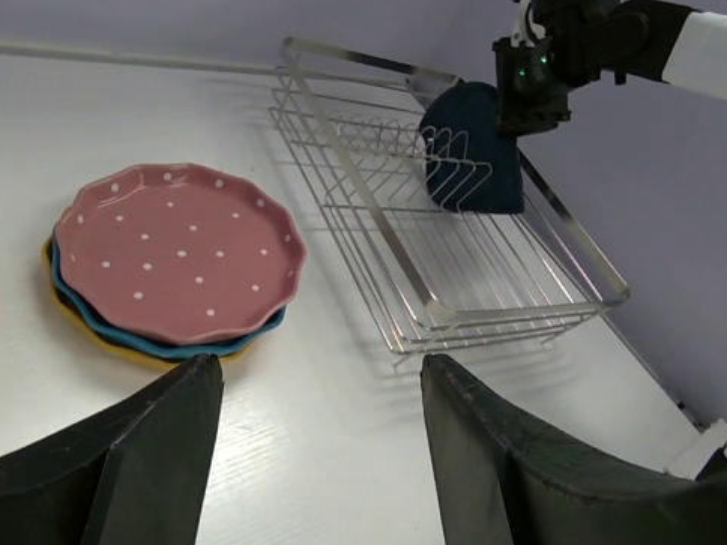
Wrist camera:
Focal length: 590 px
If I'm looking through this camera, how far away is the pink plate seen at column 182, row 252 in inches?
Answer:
18.9 in
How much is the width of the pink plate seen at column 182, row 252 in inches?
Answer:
7.5 in
